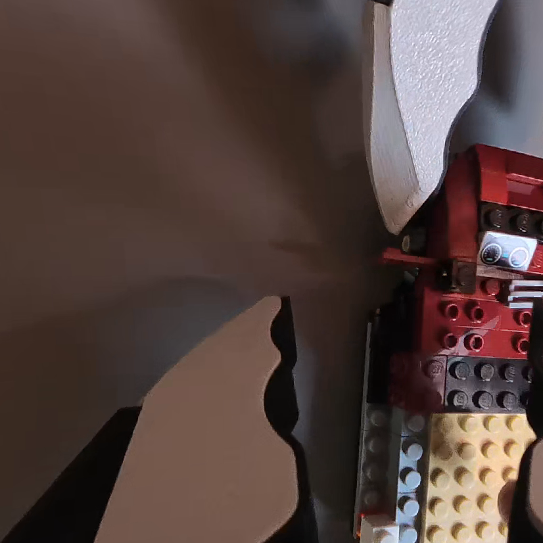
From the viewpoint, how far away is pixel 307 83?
180 millimetres

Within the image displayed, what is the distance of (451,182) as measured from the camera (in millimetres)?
134

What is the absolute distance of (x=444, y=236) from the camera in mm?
129

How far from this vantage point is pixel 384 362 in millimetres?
149

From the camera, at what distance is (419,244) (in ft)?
0.468

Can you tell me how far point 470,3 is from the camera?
110 millimetres
